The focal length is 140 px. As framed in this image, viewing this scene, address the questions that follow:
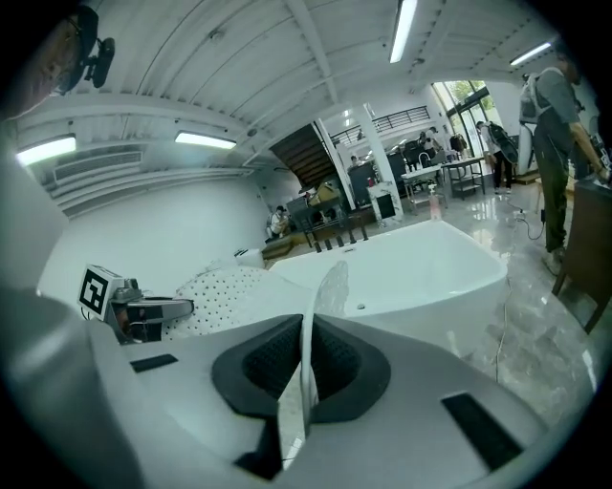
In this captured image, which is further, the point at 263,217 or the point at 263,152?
the point at 263,217

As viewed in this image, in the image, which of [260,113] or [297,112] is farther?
[297,112]

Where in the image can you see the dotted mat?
[230, 291]

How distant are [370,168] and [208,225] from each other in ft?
13.193

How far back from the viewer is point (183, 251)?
7.845ft

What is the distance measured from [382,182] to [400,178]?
0.839 metres

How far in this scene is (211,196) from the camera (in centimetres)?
329.3

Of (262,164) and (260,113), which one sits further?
(262,164)

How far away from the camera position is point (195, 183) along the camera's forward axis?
288.3 cm

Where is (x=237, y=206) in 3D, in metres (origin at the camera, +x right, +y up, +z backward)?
(-1.944, 1.065, -4.061)

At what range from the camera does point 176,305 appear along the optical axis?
0.164m

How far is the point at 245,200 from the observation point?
4427 millimetres

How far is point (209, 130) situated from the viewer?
193.6 cm

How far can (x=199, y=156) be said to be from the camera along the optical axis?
8.224ft

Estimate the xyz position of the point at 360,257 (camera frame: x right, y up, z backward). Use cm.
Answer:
(38.9, -10.2, -90.5)

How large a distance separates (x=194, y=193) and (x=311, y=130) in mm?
3405

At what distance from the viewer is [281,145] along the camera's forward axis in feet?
11.978

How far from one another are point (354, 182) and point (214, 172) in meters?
3.397
